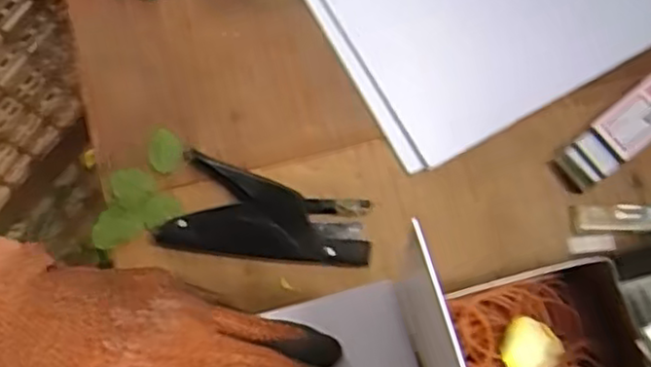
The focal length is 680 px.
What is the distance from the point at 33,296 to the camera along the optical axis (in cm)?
28.3

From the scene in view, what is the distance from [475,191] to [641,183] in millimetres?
131

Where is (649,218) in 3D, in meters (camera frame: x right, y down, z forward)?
(0.247, 0.027, 0.504)

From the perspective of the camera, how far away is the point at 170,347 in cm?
29.9

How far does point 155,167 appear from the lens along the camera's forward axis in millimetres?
537

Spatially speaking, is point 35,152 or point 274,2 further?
point 35,152

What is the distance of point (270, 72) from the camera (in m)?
0.551

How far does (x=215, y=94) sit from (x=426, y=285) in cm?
24.9

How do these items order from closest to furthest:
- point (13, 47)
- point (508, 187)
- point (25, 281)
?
point (25, 281) → point (508, 187) → point (13, 47)

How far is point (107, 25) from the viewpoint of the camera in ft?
1.867

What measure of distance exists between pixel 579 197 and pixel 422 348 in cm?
20.6

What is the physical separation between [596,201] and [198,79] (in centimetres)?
32.7

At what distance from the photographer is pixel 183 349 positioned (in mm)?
301

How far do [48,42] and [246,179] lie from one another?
84.5 centimetres

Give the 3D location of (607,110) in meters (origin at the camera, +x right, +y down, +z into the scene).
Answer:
(0.221, -0.057, 0.522)

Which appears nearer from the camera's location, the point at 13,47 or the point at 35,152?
the point at 13,47

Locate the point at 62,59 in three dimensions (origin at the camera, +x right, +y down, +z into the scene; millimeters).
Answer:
(-467, -220, 1251)

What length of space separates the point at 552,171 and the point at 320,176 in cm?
18.2

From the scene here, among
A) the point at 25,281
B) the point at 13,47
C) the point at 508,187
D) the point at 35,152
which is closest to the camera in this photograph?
the point at 25,281

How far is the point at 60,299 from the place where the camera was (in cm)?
28.9

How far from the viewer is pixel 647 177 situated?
1.696ft

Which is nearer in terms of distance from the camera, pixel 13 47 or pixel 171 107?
pixel 171 107

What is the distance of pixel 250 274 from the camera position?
1.693ft
